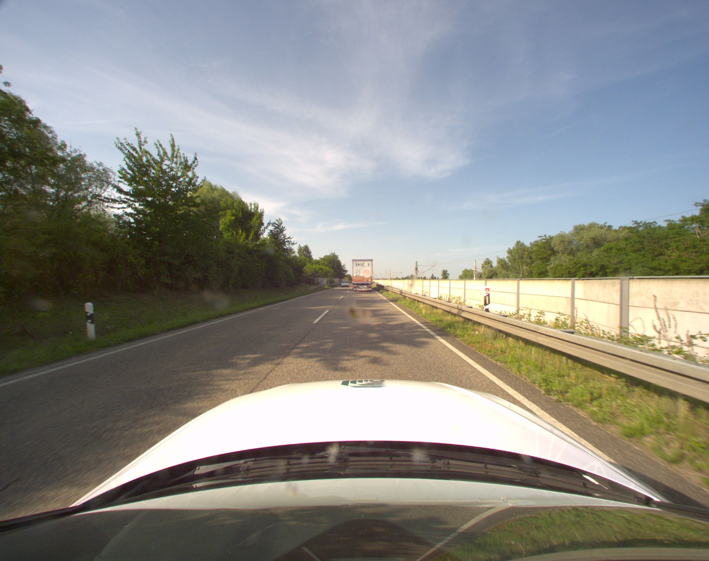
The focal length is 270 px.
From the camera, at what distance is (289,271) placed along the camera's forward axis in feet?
120

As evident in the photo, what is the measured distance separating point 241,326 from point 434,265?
170 feet

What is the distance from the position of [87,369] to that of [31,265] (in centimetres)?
781

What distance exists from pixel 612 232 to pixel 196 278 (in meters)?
67.4

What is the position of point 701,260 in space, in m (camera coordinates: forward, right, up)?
(33.27, 42.89, 2.26)

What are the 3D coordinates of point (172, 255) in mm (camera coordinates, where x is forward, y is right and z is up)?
(15221, -10713, 1327)

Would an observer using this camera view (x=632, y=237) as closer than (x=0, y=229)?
No

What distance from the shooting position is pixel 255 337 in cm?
729

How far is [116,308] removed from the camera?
10.3 meters

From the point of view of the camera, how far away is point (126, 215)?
12858 millimetres

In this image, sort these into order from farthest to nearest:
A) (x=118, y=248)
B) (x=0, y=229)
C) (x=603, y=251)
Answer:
1. (x=603, y=251)
2. (x=118, y=248)
3. (x=0, y=229)

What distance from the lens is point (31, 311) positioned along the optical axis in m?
8.04

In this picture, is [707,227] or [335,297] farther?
[707,227]

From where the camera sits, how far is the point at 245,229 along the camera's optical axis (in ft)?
84.8

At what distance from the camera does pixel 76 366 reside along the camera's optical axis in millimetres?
4849

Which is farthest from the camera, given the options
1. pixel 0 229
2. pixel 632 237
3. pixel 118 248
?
pixel 632 237

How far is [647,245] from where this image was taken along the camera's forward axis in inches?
1664

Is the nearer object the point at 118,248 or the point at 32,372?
the point at 32,372

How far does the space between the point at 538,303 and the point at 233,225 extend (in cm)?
2615

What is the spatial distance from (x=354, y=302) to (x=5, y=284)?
1463 cm

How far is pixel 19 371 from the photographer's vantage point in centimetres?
453

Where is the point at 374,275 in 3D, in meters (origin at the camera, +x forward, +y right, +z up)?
(32.47, 1.89, 0.41)

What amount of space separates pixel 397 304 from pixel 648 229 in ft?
190
